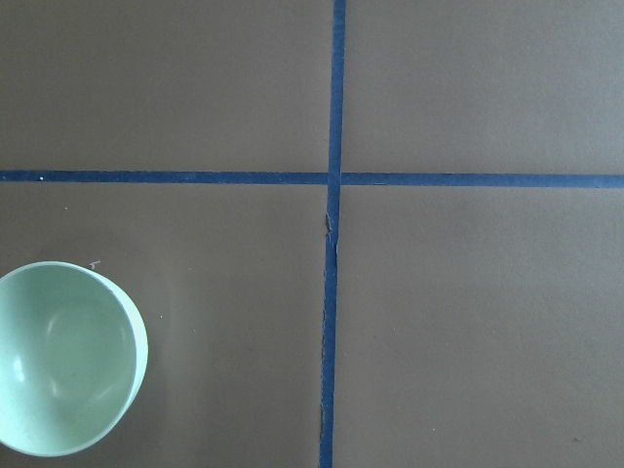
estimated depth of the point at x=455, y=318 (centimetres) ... 34.8
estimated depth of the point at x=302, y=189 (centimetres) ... 36.5
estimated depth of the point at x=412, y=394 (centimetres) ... 34.7
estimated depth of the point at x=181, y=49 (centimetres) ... 38.3
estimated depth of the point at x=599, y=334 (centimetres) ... 33.7
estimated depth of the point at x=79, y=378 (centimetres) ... 36.3
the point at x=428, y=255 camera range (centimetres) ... 35.3
